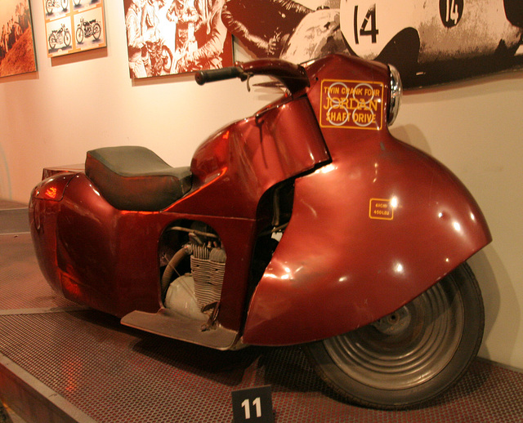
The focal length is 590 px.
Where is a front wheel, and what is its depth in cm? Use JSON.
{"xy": [407, 347], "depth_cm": 220.4}
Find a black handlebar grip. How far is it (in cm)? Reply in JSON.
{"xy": [217, 74], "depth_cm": 207.5}
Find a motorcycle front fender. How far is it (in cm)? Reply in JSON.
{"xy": [363, 242], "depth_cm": 202.3}
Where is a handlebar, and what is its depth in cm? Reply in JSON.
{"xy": [260, 69], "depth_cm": 208.2}
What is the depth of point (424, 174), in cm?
205.2
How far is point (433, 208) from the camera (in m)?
2.002
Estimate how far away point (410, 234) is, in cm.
199.8
